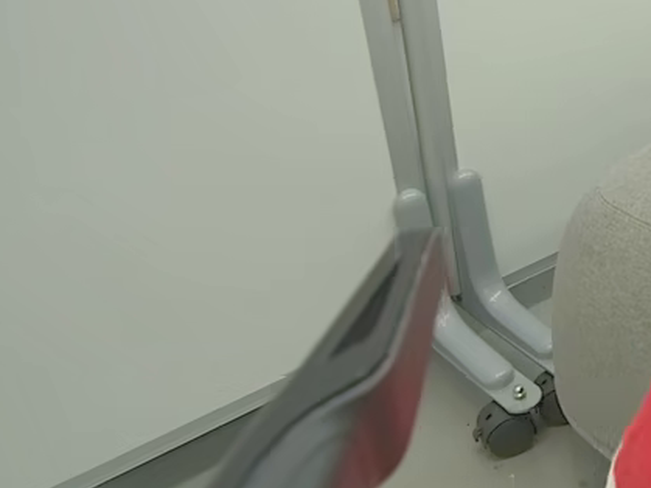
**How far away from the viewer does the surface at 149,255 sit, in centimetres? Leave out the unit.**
81.6

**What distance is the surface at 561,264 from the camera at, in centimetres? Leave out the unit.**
63.6

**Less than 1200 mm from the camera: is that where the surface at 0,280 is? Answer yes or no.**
yes

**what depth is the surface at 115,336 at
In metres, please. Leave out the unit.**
0.832

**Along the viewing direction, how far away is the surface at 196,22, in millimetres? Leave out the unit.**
756

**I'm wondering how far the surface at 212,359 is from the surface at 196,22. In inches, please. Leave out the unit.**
13.7

